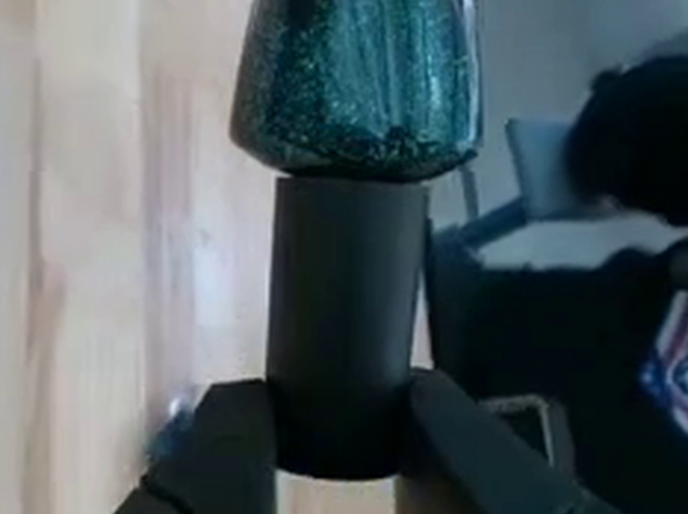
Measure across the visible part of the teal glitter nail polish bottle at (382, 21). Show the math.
True size ~ 2.2 cm
Endpoints: (254, 11), (469, 28)
Apparent size = sqrt((469 - 254)**2 + (28 - 11)**2) = 216 px
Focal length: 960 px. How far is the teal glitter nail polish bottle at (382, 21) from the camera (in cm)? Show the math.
Distance = focal length * true size / apparent size = 960 * 2.2 / 216 = 9.8 cm
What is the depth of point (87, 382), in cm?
29.2
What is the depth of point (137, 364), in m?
0.310
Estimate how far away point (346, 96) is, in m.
0.092
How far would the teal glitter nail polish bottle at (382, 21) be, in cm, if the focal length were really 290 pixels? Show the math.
Distance = focal length * true size / apparent size = 290 * 2.2 / 216 = 3.0 cm
